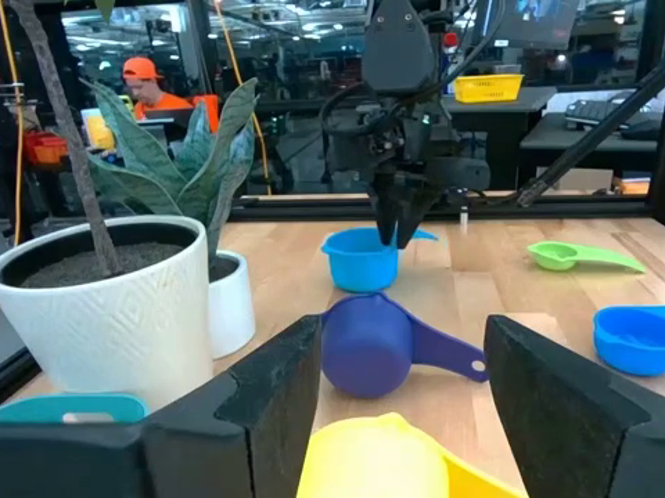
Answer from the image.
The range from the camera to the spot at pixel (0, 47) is 176 cm.
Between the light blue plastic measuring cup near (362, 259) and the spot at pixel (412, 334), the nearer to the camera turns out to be the spot at pixel (412, 334).
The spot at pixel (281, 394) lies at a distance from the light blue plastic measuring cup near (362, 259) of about 43 cm.
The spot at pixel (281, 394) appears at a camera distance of 7 cm.
